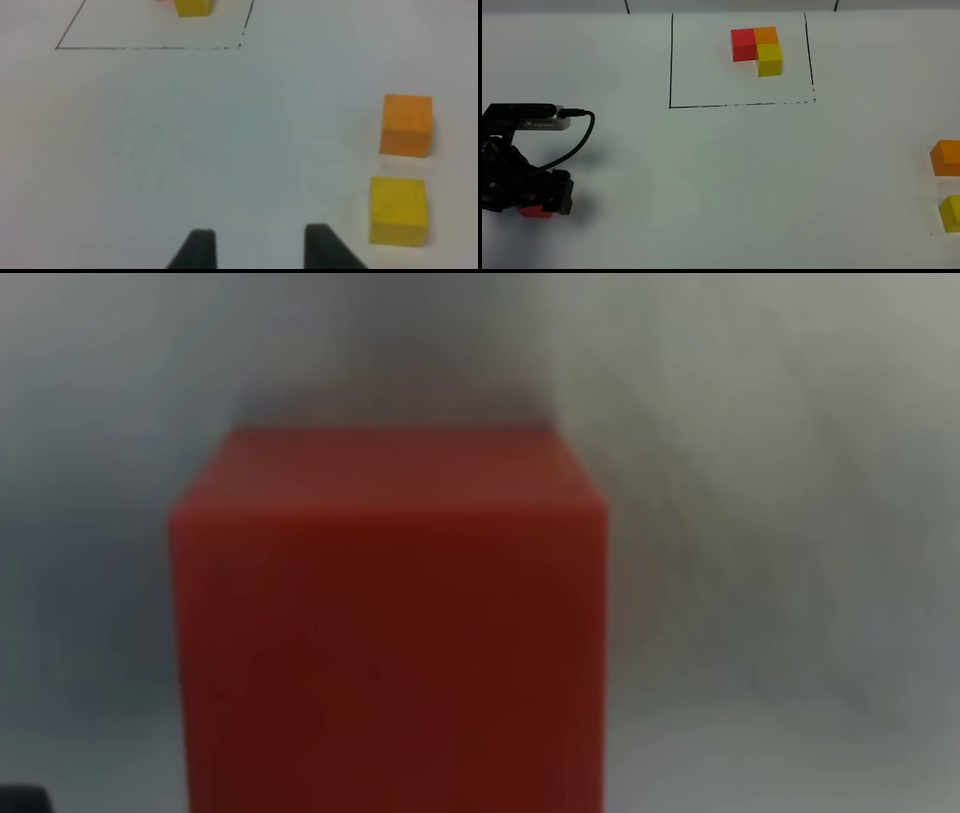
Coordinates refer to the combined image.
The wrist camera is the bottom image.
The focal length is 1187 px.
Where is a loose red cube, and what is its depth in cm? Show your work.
Pixel: (388, 664)
Endpoints: (180, 671), (605, 650)
Span in the image = √((605 - 180)² + (671 - 650)²) = 426 px
True span ≈ 4.0 cm
Depth = focal length × true span / span in the image = 1187 × 4.0 / 426 = 11.1 cm
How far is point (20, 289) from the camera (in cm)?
13.6
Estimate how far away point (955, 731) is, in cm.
15.9
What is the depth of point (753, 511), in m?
0.15
